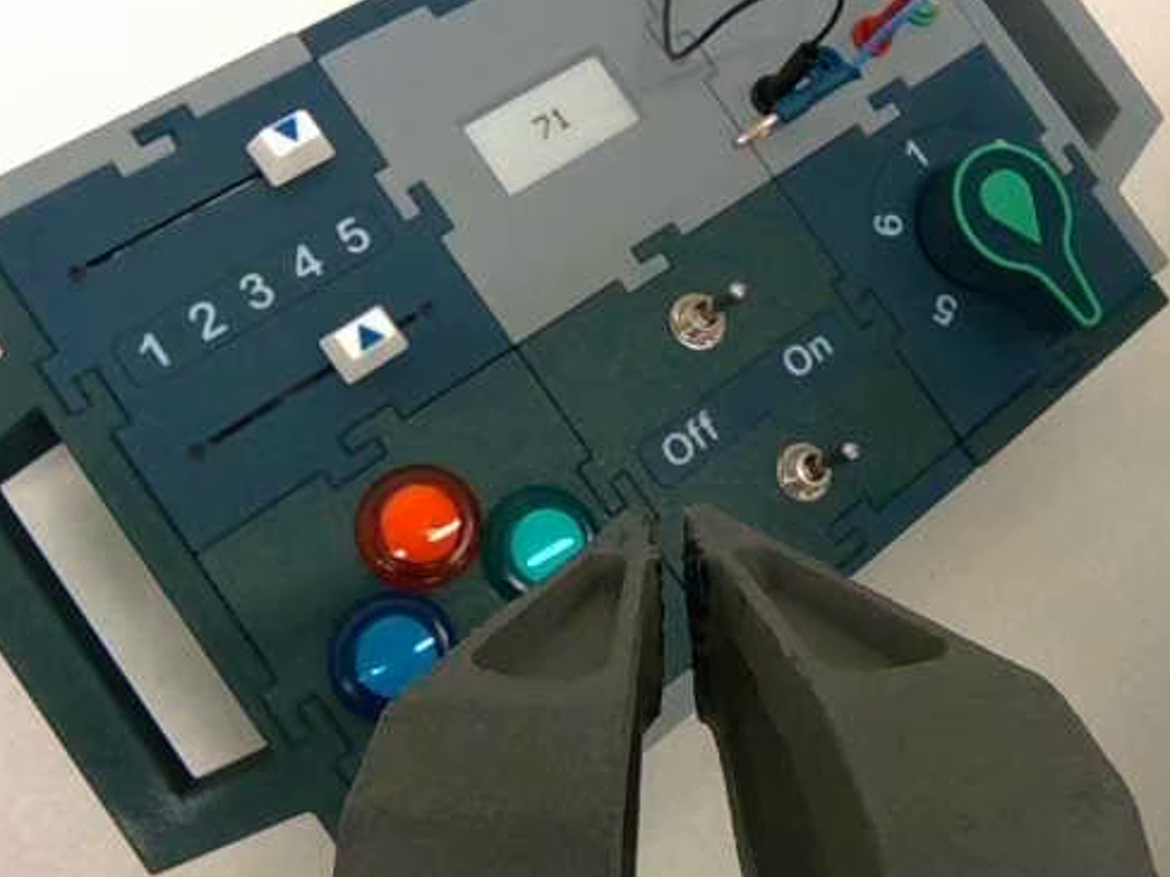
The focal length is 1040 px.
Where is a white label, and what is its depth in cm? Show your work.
Pixel: (571, 111)
Edge pixels: (531, 89), (572, 159)
Size in the image = √((572 - 531)² + (159 - 89)²) = 81 px
Real size ≈ 2.5 cm
Distance from the camera = focal length · real size / size in the image = 1040 · 2.5 / 81 = 32.1 cm
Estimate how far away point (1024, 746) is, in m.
0.074
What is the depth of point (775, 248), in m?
0.320
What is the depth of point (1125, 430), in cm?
44.3
